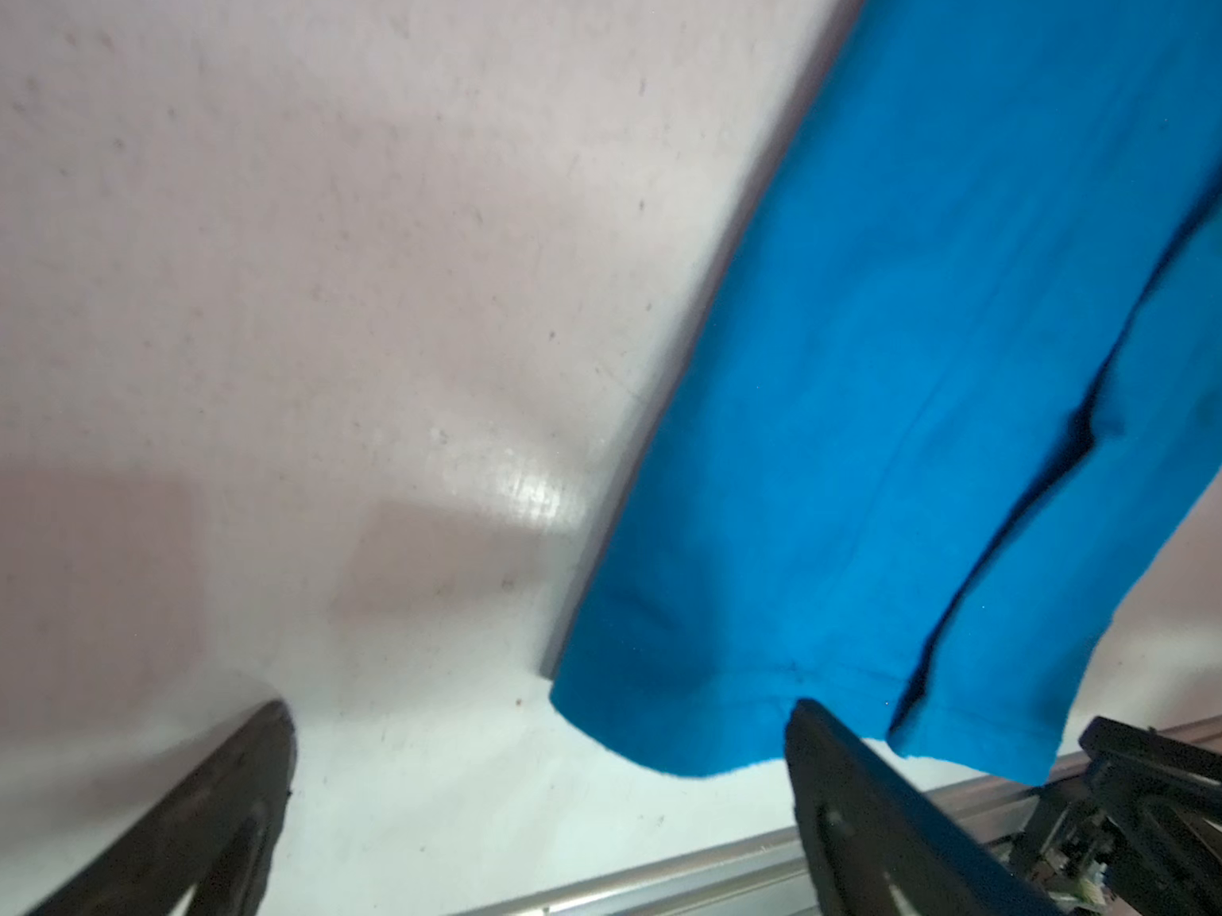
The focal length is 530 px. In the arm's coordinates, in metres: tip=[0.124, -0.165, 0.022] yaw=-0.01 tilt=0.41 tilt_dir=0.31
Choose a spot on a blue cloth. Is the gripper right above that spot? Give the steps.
Blue cloth: at (976, 291)
Going straight down, the gripper lands at: (496, 663)
Gap right in the image ≈ 0.108 m
Gap up in the image ≈ 0.068 m
Image right, in the arm's axes = (cos(yaw), sin(yaw)) = (cos(-0.01), sin(-0.01)) = (1.000, -0.010)
Image up, in the arm's axes = (-sin(yaw), cos(yaw)) = (0.010, 1.000)
Move = gap right · image right + gap up · image up = 0.108 · (1.000, -0.010) + 0.068 · (0.010, 1.000) = (0.109, 0.067) m
Goal = tip + move = (0.124, -0.165) + (0.109, 0.067) = (0.233, -0.098) m
Distance to move = √(0.109² + 0.067²) = 0.128 m
Lined up (within 0.02 m)? 0.128 ≥ 0.02, so no
